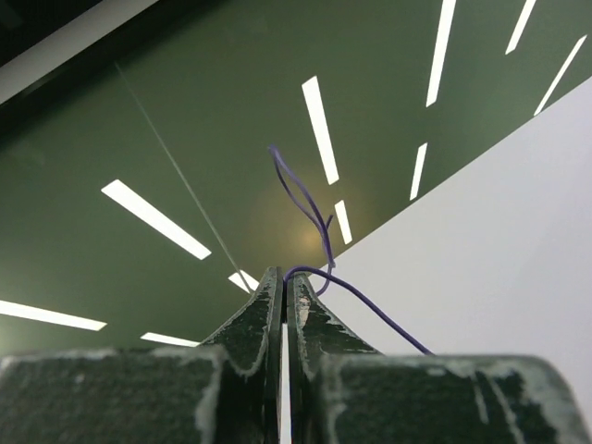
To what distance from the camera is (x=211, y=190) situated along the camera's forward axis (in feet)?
5.147

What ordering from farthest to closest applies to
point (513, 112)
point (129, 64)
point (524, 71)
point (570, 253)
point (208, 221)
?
point (513, 112), point (524, 71), point (208, 221), point (129, 64), point (570, 253)

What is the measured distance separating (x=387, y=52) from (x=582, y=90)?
38.03 inches

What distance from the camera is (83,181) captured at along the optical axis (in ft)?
4.036

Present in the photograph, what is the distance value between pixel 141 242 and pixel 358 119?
1062 millimetres

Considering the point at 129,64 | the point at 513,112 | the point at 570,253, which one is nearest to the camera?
the point at 570,253

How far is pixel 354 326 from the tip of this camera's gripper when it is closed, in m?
0.523

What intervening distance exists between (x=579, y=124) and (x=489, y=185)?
0.605ft

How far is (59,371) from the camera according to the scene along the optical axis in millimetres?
32

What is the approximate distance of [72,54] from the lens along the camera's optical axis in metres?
1.048

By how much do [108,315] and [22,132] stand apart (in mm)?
1031

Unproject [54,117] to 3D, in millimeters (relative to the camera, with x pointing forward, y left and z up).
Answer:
(1065, 653, 283)

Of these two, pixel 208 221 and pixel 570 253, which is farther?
pixel 208 221

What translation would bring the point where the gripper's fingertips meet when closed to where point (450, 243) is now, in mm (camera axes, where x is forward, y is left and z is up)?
(504, -254, -16)

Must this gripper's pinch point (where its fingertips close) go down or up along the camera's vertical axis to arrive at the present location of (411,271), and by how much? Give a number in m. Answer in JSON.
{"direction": "down", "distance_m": 0.062}

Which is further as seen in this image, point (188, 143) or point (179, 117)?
point (188, 143)

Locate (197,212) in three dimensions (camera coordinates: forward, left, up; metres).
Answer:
(1.644, 0.406, 0.040)

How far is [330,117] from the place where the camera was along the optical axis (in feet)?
5.428

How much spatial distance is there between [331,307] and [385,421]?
2.118 feet

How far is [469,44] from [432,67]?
8.12 inches

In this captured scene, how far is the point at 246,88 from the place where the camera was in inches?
51.12

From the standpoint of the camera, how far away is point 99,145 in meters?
1.175

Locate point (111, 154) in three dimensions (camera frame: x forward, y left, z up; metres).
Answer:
(1.220, 0.568, 0.206)

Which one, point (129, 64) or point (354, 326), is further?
point (129, 64)

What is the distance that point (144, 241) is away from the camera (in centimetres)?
159.5

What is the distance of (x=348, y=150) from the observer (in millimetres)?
1937

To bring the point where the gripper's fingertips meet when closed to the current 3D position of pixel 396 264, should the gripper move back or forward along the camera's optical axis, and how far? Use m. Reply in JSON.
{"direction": "forward", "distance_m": 0.511}
